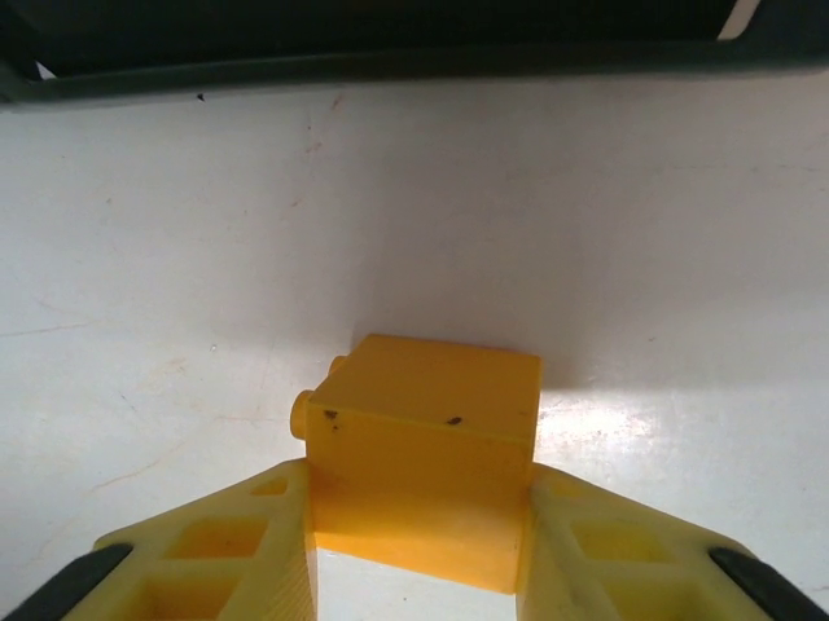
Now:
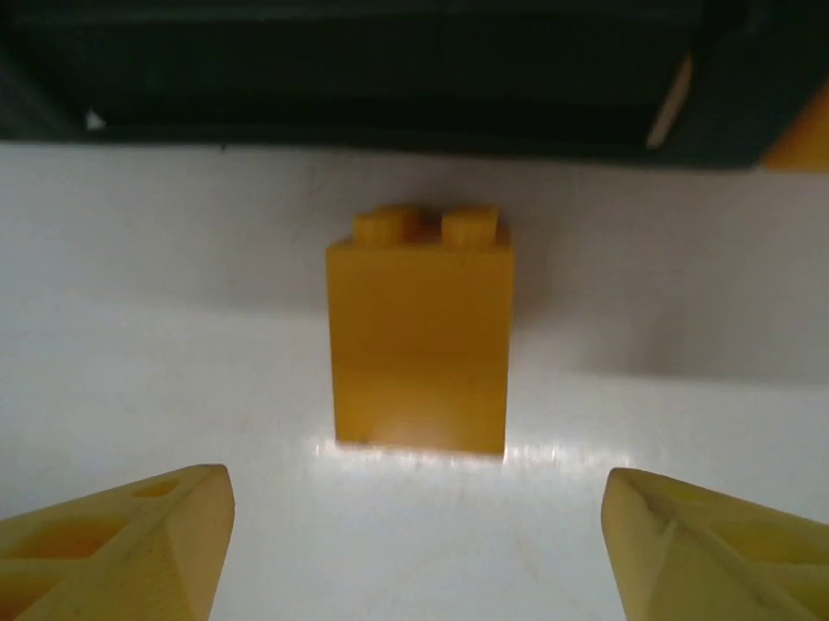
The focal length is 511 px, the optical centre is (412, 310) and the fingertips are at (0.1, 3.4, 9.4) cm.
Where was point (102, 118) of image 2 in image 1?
[51, 71]
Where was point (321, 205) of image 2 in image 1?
[325, 161]
